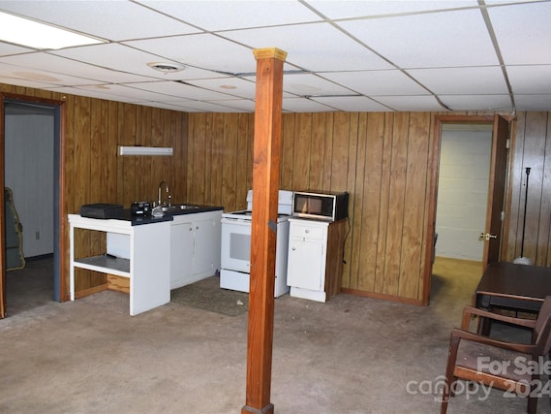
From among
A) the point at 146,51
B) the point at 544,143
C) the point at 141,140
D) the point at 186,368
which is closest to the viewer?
the point at 146,51

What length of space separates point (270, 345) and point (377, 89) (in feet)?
7.29

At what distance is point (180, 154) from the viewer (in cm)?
671

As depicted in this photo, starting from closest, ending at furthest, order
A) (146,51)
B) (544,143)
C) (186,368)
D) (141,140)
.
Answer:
1. (146,51)
2. (186,368)
3. (544,143)
4. (141,140)

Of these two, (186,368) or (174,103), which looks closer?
(186,368)

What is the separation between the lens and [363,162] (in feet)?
18.8

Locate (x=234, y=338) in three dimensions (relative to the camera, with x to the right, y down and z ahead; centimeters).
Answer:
(-35, 114, 424)

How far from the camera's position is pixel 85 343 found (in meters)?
4.01

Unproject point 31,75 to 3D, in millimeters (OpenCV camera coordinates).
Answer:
(-1906, -1029, 3808)

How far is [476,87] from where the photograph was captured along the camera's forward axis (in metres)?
3.67

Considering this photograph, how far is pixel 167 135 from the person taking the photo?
6.40 meters

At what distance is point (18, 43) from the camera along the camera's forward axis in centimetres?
270

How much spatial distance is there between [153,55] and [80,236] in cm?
294

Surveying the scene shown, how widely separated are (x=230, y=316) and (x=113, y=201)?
1978 mm

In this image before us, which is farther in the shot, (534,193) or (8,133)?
(8,133)

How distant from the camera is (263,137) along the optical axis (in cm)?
264

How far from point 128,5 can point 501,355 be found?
9.06 ft

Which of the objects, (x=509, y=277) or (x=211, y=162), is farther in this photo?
(x=211, y=162)

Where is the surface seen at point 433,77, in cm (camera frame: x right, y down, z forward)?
(105, -87, 330)

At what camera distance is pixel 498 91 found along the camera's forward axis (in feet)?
12.5

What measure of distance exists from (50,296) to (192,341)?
2014 millimetres

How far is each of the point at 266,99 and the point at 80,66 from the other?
1.52 metres

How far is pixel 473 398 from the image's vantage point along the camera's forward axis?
336cm
